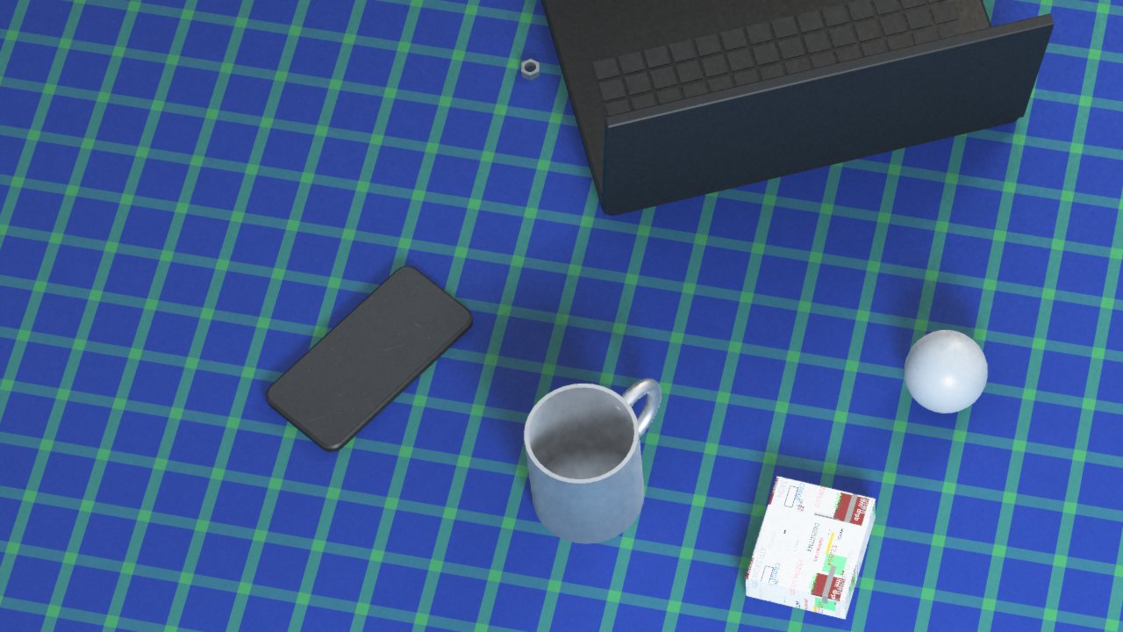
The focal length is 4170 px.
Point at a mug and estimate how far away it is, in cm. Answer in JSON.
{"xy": [589, 459], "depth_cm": 284.8}
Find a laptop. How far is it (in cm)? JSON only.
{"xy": [785, 110], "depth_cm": 282.1}
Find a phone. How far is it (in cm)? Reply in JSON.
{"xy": [368, 358], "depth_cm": 289.5}
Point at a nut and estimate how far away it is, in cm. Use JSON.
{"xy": [527, 65], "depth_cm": 302.2}
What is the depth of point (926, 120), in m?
2.920
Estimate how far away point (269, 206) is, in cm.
297.6
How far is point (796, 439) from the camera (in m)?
2.851
